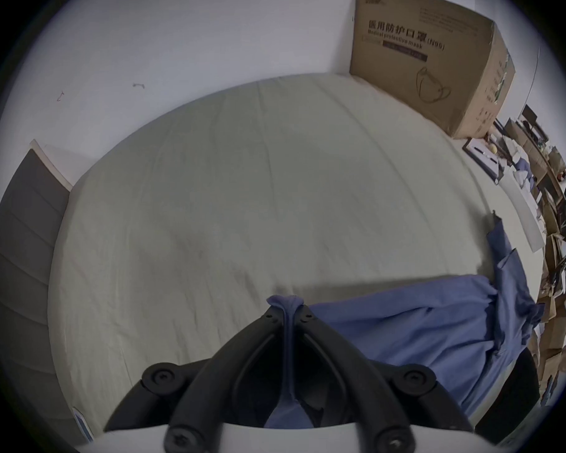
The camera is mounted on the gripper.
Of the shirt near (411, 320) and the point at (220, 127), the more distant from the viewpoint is the point at (220, 127).
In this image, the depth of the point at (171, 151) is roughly 34.2 centimetres.
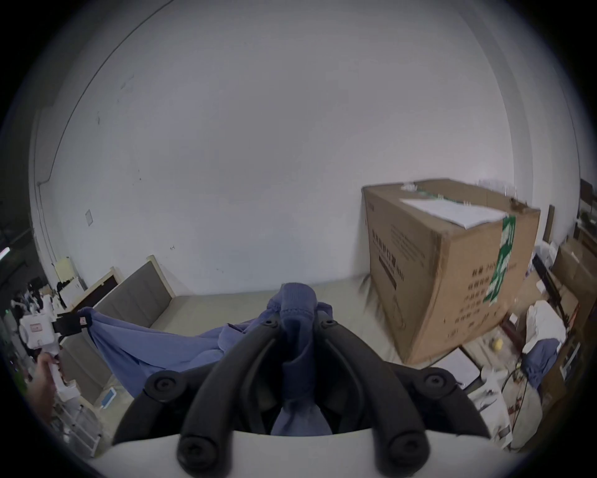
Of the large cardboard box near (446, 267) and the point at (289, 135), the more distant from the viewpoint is the point at (289, 135).
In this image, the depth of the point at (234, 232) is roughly 96.0 centimetres.
